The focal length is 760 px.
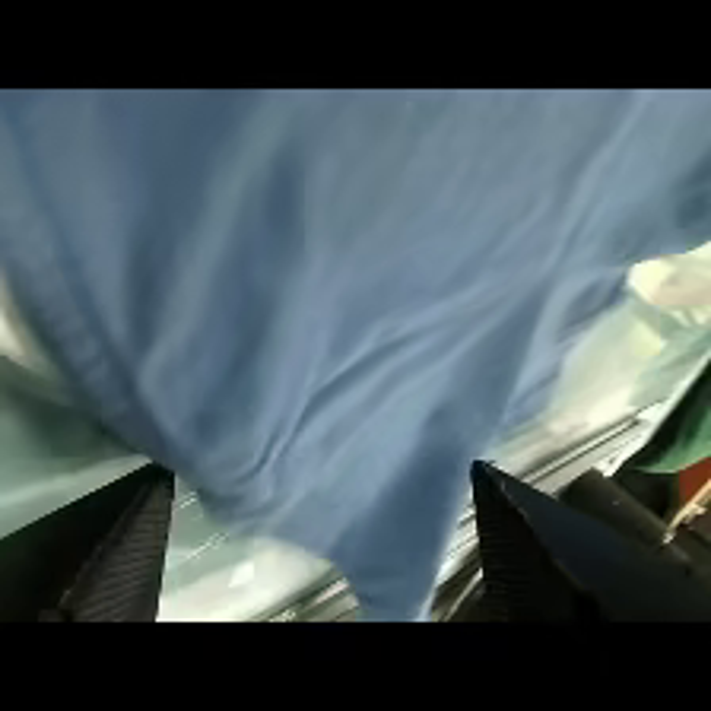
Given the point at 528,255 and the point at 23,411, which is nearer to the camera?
the point at 23,411

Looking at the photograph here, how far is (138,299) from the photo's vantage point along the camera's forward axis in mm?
131

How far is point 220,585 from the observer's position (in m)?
0.233

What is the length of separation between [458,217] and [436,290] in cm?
2.3

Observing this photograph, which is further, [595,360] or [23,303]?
[595,360]

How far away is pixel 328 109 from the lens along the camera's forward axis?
13.3cm

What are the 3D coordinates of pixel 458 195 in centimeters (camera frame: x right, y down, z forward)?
(3.0, -4.1, 18.1)

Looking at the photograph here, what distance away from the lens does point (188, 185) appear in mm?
122

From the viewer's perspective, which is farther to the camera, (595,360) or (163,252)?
(595,360)

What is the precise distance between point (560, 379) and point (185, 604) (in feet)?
0.638

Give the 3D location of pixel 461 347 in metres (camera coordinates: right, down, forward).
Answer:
(0.041, -0.006, 0.240)

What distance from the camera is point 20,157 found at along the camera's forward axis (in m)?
0.100

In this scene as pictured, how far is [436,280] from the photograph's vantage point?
201 mm

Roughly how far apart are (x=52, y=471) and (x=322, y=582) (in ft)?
0.559

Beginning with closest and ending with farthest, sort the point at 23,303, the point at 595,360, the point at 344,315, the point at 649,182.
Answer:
the point at 23,303 → the point at 344,315 → the point at 649,182 → the point at 595,360

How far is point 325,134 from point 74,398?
65 millimetres

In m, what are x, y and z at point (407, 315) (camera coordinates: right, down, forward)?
(0.020, -0.014, 0.203)

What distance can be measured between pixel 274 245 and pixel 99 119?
0.158 ft

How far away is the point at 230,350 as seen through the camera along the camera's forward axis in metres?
0.158

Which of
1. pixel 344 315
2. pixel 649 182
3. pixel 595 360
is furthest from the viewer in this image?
pixel 595 360

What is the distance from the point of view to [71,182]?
107mm

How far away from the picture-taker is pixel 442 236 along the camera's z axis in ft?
0.619
